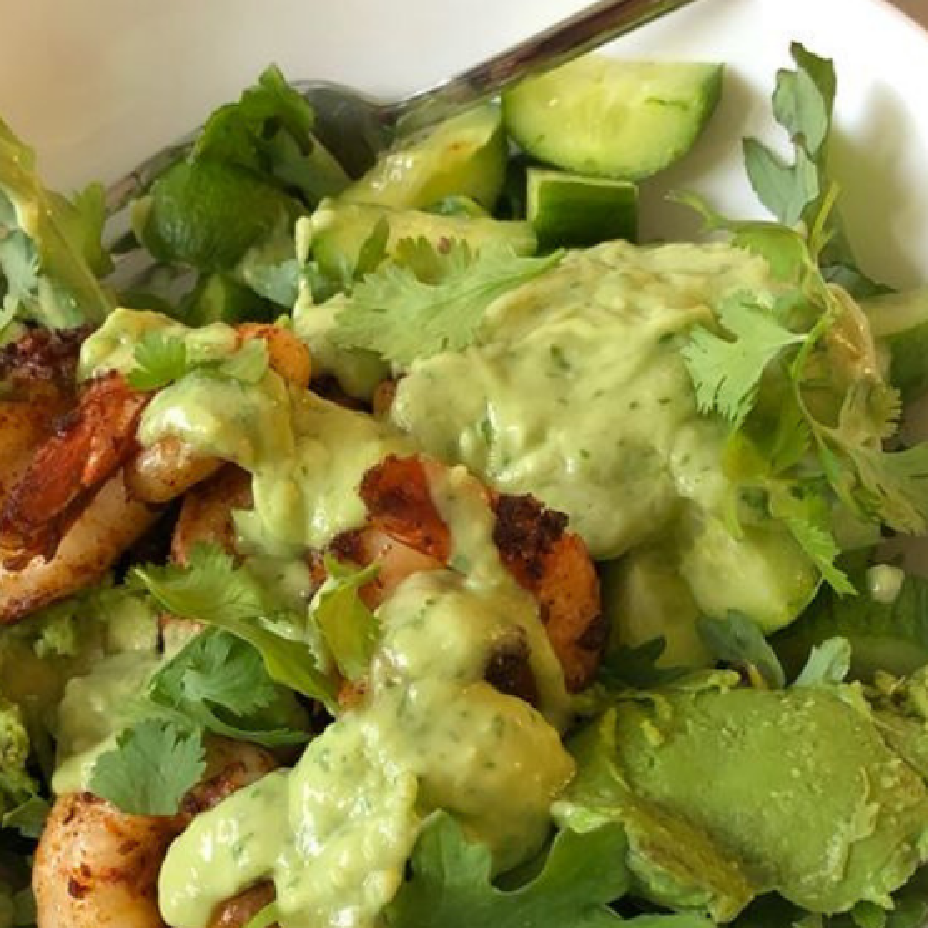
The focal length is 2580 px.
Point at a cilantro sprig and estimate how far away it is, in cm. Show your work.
Position in the image: (429, 298)
Opposite edges: (333, 336), (559, 253)
Size in the image = √((559 - 333)² + (336 - 253)²) = 241 px
Real size ≈ 3.5 cm
Depth = focal length × real size / size in the image = 2580 × 3.5 / 241 = 37.5 cm
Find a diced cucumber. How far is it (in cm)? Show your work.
Position in the image: (403, 227)
Opposite edges: (310, 235), (533, 230)
Size in the image = √((533 - 310)² + (235 - 230)²) = 223 px
Real size ≈ 3.5 cm
Depth = focal length × real size / size in the image = 2580 × 3.5 / 223 = 40.5 cm
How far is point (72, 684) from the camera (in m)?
0.375
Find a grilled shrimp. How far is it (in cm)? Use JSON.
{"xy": [127, 915], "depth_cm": 35.3}
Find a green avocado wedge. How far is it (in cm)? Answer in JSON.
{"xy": [784, 787], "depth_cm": 35.0}
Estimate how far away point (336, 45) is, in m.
0.435
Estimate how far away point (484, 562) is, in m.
0.357
